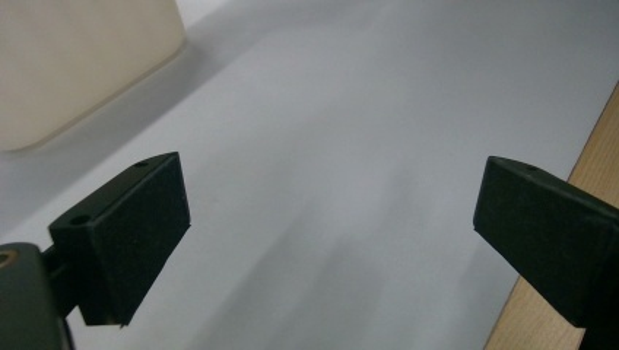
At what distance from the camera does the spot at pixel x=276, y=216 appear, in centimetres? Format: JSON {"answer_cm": 14.7}
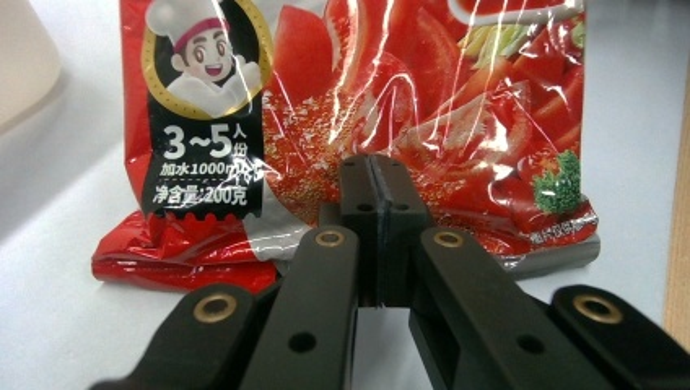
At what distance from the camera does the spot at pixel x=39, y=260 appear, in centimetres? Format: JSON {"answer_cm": 10.6}
